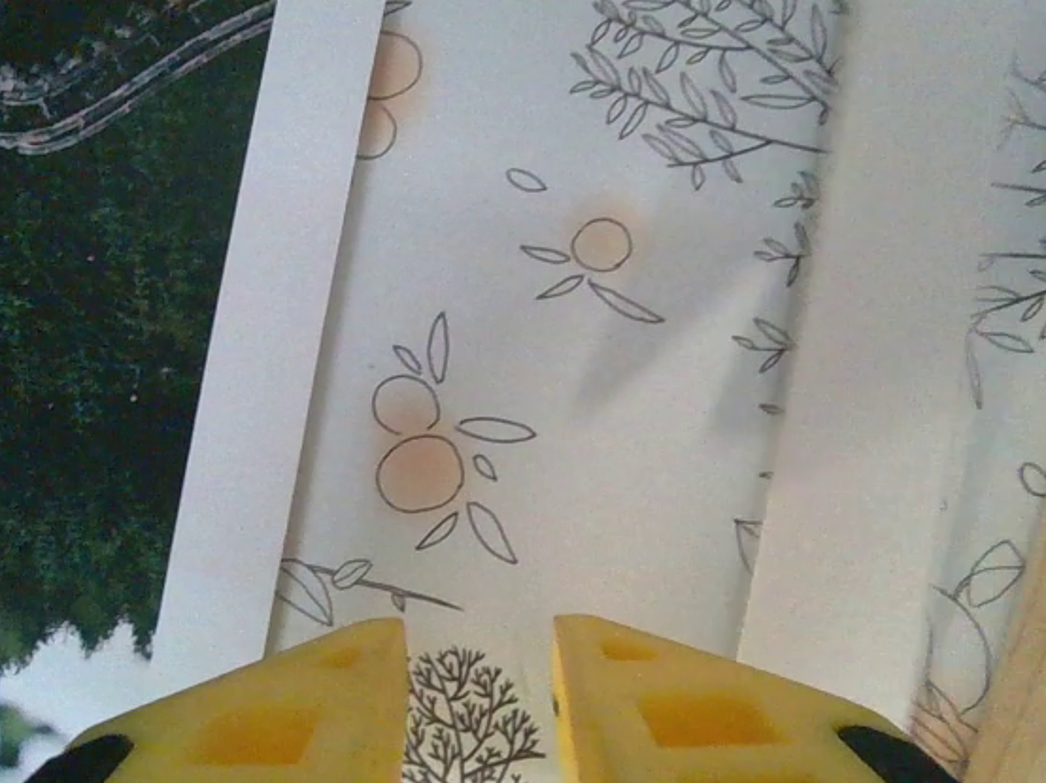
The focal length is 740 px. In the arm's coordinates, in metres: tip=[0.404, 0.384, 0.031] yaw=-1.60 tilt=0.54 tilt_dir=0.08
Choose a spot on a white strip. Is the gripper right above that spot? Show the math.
White strip: pixel (835, 616)
Where the gripper would land: (483, 629)
Offset right in the picture ~ 0.049 m
Offset up in the picture ~ 0.001 m
Picture right, in the arm's axes = (cos(yaw), sin(yaw)) = (cos(-1.60), sin(-1.60)) = (-0.029, -1.000)
Picture up, in the arm's axes = (-sin(yaw), cos(yaw)) = (1.000, -0.029)
Move = offset right * picture right + offset up * picture up = 0.049 * (-0.029, -1.000) + 0.001 * (1.000, -0.029) = (0.000, -0.049) m
New position = tip + move = (0.404, 0.384) + (0.000, -0.049) = (0.404, 0.335) m
Length of the move = sqrt(0.000**2 + (-0.049)**2) = 0.049 m
Lined up (within 0.02 m)? 0.049 >= 0.02, so no
